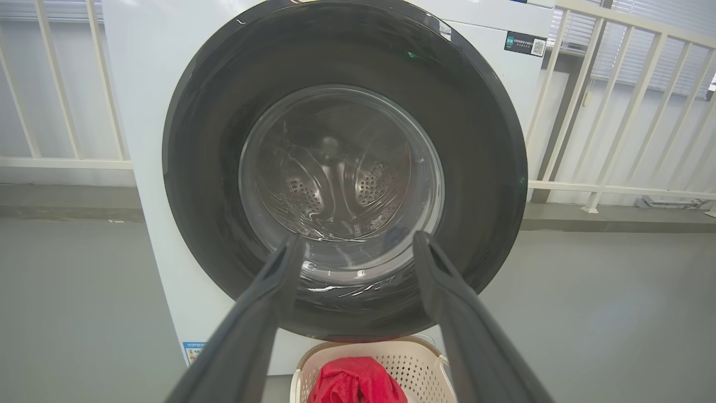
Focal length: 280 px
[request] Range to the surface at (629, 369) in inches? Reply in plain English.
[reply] Looks like 26.2 inches.
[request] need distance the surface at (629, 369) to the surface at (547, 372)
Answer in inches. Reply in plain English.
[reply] 9.4 inches
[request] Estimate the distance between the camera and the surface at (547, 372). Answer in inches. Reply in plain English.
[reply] 25.8 inches, roughly.
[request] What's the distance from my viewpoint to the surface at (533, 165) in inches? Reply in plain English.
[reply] The surface at (533, 165) sits about 59.5 inches away.
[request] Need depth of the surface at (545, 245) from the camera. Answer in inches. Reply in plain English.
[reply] Estimated at 49.9 inches.
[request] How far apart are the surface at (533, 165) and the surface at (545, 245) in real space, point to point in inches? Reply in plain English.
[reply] About 19.0 inches, straight-line.
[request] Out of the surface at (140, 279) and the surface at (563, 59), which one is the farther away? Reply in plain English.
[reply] The surface at (563, 59) lies farther out.
